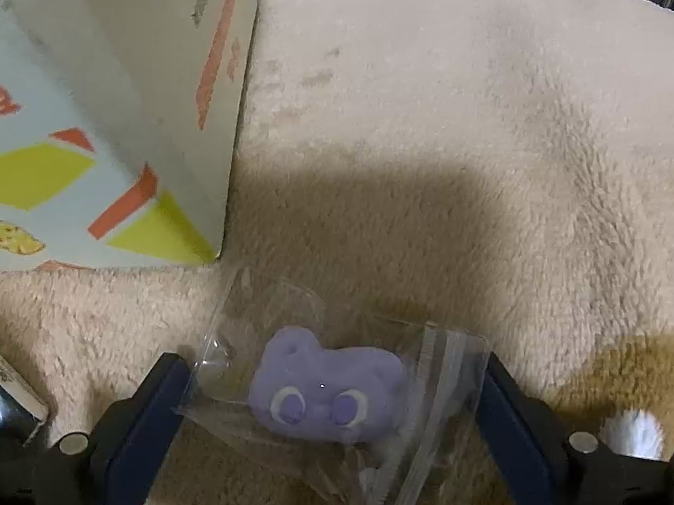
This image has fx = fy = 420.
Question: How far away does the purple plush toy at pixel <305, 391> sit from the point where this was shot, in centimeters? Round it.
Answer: 10 centimeters.

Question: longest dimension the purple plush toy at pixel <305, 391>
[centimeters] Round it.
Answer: 4 centimeters.

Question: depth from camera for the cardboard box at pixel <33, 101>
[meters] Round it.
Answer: 0.05 meters.

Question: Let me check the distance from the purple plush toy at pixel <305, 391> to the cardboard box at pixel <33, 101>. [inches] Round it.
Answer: 3 inches.

